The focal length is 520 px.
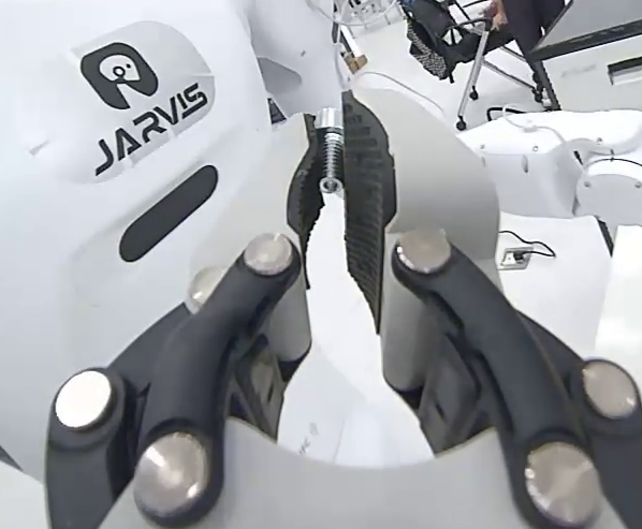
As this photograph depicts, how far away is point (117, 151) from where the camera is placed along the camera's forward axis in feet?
0.813

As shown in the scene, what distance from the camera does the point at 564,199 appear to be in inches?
19.46

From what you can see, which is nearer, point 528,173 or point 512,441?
point 512,441

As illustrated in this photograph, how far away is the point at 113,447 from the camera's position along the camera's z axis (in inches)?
2.96

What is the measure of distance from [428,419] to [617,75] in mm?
922

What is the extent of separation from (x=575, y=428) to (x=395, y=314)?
33 millimetres

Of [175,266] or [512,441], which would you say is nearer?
[512,441]

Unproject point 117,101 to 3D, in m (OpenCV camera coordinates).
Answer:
(-0.101, -0.078, 0.248)

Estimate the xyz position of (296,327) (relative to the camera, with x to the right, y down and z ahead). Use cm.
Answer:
(-0.5, 1.1, 9.6)

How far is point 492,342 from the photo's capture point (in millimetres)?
75

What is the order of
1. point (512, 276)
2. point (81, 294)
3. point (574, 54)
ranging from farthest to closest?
1. point (512, 276)
2. point (574, 54)
3. point (81, 294)

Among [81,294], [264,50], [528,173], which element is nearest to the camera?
[81,294]

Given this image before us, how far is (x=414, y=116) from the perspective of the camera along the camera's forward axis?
0.108 metres

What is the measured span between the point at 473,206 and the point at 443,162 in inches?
0.42

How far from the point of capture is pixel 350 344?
1.936 meters

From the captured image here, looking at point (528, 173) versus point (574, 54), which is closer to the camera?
point (528, 173)

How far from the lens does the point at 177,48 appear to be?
27.2cm

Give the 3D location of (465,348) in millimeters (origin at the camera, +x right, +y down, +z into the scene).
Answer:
(20, 12, 79)

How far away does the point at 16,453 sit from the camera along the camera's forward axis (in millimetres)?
307

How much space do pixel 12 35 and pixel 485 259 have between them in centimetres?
24.1

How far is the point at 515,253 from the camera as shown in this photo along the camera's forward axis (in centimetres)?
173.6

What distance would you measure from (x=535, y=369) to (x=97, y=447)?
57 mm

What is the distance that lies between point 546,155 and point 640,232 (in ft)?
0.923
